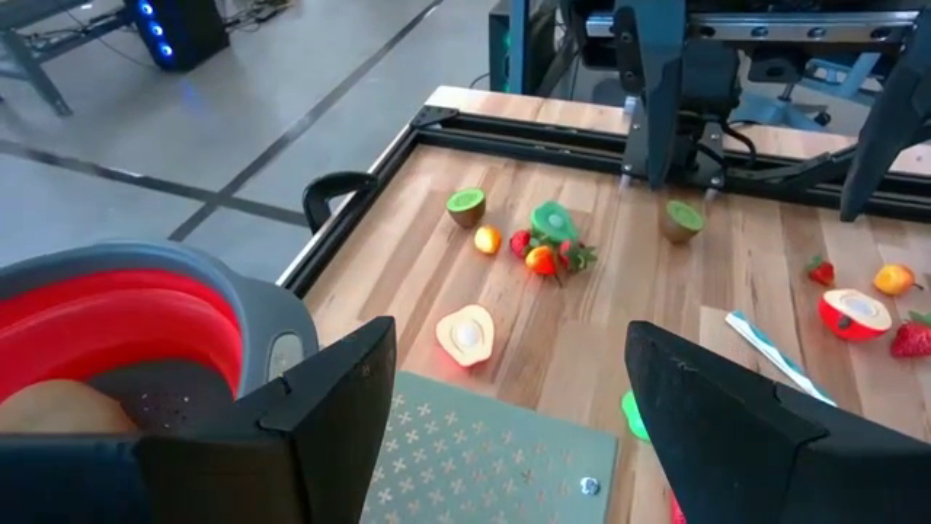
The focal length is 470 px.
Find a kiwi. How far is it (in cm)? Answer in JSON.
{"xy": [467, 201], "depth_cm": 56.8}
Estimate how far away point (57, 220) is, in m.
2.08
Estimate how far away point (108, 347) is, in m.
0.26
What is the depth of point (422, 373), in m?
0.45
